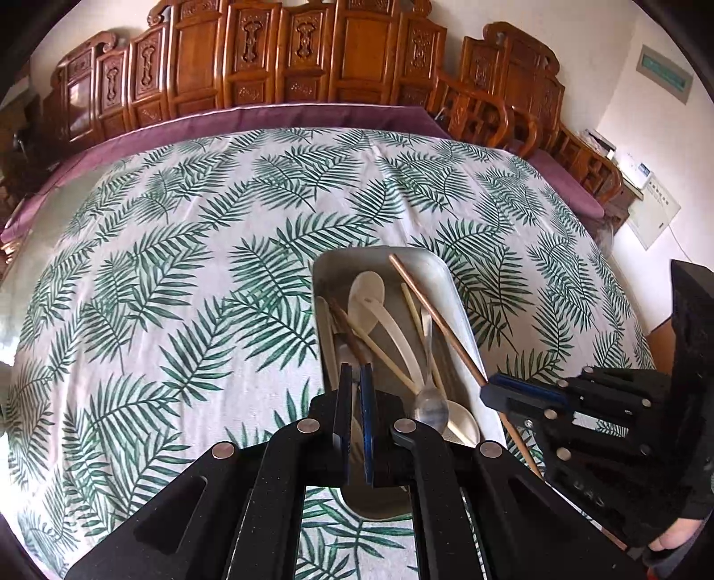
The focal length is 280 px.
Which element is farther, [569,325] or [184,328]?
[569,325]

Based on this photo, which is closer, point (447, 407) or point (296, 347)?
point (447, 407)

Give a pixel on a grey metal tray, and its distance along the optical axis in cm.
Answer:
[450,285], 23.0 cm

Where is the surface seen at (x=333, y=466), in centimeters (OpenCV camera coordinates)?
(-0.7, 4.6, 6.8)

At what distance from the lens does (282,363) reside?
22.6 centimetres

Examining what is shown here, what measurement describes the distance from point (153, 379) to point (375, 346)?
0.208 metres

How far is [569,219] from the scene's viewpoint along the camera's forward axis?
46.8 cm

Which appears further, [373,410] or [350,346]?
[350,346]

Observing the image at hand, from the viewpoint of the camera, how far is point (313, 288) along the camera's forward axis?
0.212 m

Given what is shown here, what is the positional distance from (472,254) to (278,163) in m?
0.326

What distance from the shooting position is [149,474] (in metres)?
0.148

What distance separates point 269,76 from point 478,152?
0.879m

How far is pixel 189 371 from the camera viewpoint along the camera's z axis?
20.6 cm

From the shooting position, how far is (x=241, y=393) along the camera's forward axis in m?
0.206

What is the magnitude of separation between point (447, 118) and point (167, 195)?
3.333 ft

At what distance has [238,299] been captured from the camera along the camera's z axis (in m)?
0.253

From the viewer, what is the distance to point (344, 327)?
0.243 meters

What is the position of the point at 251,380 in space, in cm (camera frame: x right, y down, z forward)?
(-8.9, 6.5, 21.3)

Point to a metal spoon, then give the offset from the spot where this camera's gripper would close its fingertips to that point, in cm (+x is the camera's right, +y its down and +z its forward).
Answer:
[430,402], offset (5.9, 4.3, 7.2)
